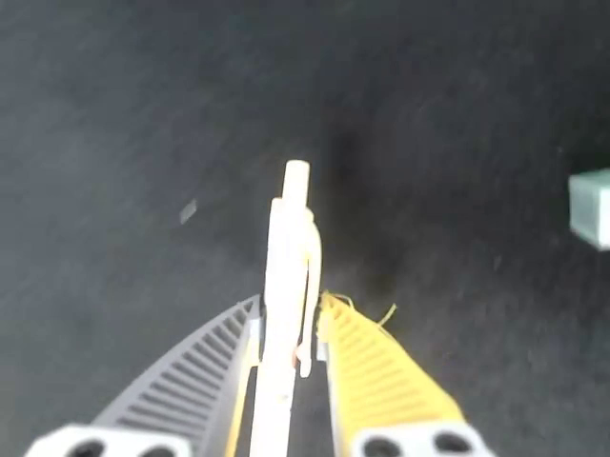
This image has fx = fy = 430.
Find the distance between point (390, 14) and point (521, 112). Report lengths in cm. 4.4 centimetres.
Does the camera see point (118, 163) at a greater distance than point (521, 112)? Yes.
Please determine how far apart point (405, 152) and point (224, 215) are. Report lengths in cm. 5.9 centimetres.
Where along the depth axis is point (405, 152), counting from the camera in cm? 12.4 centimetres.
